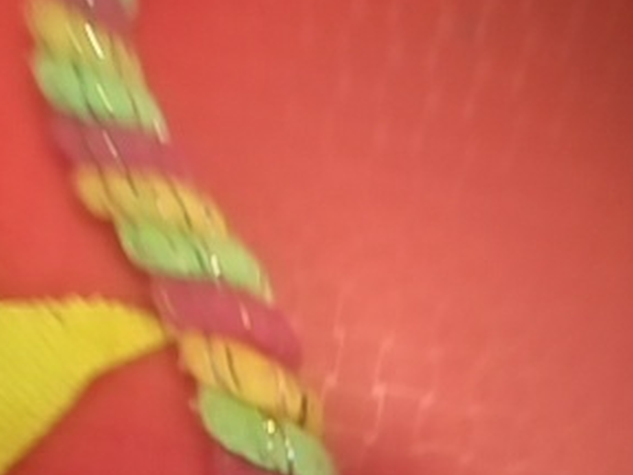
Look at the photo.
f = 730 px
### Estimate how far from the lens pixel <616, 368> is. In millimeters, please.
Roughly 126 millimeters from the viewpoint.

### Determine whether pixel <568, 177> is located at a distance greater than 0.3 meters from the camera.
No.

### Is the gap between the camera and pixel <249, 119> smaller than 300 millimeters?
Yes.

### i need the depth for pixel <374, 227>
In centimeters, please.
The camera is 12.7 centimeters from pixel <374, 227>.

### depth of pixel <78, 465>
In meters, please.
It's 0.112 meters away.

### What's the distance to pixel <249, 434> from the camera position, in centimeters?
Its depth is about 10.5 centimeters.

